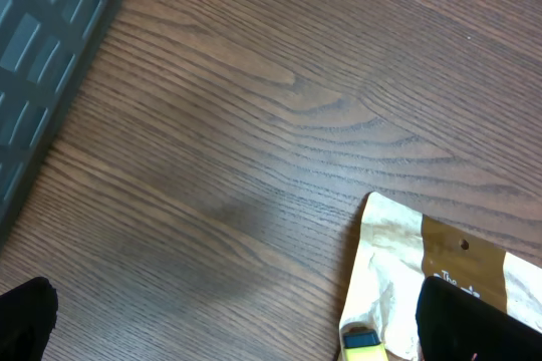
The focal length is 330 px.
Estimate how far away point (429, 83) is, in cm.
24.0
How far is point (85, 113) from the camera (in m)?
0.24
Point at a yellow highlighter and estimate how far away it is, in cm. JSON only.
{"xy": [359, 339], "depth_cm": 21.2}
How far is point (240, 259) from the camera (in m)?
0.24
